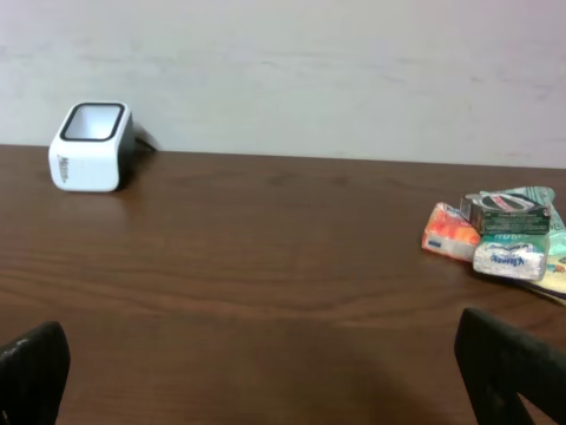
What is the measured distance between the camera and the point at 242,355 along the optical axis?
0.293 meters

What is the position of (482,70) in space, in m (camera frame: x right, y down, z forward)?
(0.287, -0.205, 0.572)

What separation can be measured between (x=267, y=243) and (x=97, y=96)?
1.241 feet

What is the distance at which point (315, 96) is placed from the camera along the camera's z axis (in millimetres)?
584

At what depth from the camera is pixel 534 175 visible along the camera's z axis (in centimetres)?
62.1

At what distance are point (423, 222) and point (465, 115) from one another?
23.1 centimetres

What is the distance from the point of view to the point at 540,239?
382 millimetres

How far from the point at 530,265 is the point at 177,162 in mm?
466

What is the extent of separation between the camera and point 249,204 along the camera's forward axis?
19.30 inches

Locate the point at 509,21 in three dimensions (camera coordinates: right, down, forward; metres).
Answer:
(0.307, -0.259, 0.541)

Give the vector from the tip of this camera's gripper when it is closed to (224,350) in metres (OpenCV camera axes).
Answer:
(-0.038, 0.073, 0.202)

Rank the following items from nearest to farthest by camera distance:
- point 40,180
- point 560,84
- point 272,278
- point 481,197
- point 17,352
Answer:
point 17,352 → point 272,278 → point 481,197 → point 40,180 → point 560,84

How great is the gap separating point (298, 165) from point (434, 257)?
0.258m

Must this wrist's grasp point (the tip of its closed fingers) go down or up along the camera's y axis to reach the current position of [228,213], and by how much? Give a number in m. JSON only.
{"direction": "up", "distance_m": 0.034}

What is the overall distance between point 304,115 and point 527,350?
55.2 cm

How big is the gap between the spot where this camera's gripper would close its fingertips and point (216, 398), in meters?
0.195

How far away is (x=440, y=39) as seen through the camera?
55.0 centimetres

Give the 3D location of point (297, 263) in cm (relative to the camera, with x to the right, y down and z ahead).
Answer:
(1.4, 5.2, 39.4)

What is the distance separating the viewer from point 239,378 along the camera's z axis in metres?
0.276

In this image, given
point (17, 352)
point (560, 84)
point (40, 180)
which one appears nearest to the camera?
point (17, 352)

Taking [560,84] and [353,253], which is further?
[560,84]

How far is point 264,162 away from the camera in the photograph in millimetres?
607

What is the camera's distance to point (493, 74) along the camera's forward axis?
576 millimetres

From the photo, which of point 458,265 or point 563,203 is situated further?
point 563,203

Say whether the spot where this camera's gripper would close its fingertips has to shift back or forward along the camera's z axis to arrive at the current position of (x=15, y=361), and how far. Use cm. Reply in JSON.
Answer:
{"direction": "back", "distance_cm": 2.3}

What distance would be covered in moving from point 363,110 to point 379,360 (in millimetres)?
404
